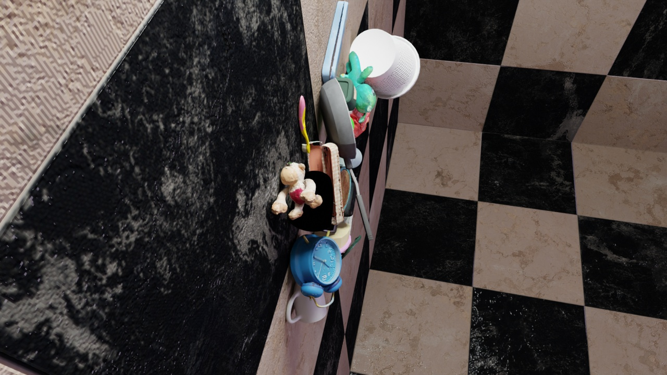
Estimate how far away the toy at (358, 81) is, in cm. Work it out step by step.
Opposite edges: (349, 53), (371, 110)
True span ≈ 15.9 cm
Span in the image = √((371 − 349)² + (110 − 53)²) = 61 px
Focal length ≈ 480 px
Depth = focal length × true span / span in the image = 480 × 15.9 / 61 = 125.1 cm
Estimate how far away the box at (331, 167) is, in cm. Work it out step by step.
Opposite edges: (325, 143), (332, 224)
True span ≈ 17.4 cm
Span in the image = √((332 − 325)² + (224 − 143)²) = 81 px
Depth = focal length × true span / span in the image = 480 × 17.4 / 81 = 103.1 cm
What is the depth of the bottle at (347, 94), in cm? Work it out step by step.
Opposite edges: (339, 76), (353, 110)
True span ≈ 8.8 cm
Span in the image = √((353 − 339)² + (110 − 76)²) = 37 px
Depth = focal length × true span / span in the image = 480 × 8.8 / 37 = 114.2 cm
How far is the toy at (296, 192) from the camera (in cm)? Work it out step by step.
Opposite edges: (294, 162), (294, 220)
True span ≈ 10.2 cm
Span in the image = 220 − 162 = 58 px
Depth = focal length × true span / span in the image = 480 × 10.2 / 58 = 84.4 cm
